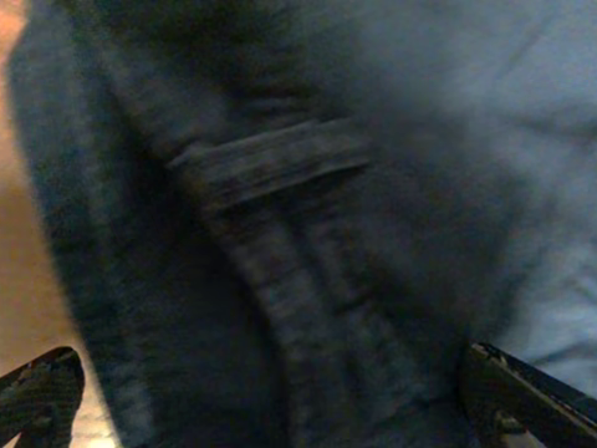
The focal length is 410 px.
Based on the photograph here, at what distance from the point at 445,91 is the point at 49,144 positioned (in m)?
0.125

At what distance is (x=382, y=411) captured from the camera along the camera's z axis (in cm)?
12.8

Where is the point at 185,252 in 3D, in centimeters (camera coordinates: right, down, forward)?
(-3.2, 0.8, 11.4)

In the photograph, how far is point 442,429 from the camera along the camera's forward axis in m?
0.131

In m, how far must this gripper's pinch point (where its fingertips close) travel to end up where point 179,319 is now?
0.033

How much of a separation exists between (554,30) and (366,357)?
0.138m

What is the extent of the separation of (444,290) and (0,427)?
124 mm

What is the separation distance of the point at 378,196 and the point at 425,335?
0.160 ft

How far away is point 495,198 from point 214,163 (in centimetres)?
9.9

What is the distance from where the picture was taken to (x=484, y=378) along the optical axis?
8.8 centimetres

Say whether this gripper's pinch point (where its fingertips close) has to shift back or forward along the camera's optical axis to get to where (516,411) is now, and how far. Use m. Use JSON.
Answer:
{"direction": "back", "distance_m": 0.018}

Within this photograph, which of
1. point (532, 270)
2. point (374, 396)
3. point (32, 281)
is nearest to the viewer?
point (32, 281)

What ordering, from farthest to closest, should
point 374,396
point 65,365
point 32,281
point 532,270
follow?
point 532,270, point 374,396, point 32,281, point 65,365

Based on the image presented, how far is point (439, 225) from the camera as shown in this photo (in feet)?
0.458

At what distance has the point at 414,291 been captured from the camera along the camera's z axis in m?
0.136

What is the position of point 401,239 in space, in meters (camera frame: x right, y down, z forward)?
(0.033, 0.005, 0.135)

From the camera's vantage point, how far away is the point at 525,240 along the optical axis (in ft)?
0.490

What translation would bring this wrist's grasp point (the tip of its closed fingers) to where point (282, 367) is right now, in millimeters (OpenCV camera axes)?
(2, 8, 24)

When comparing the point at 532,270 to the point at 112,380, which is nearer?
the point at 112,380

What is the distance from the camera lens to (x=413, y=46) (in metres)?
0.137

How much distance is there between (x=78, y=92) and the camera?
10.5 centimetres

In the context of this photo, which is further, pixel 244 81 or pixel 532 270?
pixel 532 270

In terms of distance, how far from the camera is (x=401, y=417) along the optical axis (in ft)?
0.426

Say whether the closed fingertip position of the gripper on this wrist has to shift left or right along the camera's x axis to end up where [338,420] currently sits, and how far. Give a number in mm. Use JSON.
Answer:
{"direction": "right", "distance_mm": 19}

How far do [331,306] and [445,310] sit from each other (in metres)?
0.041

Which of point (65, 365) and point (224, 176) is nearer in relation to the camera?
point (65, 365)

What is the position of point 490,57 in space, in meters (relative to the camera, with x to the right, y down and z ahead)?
(0.068, -0.059, 0.147)
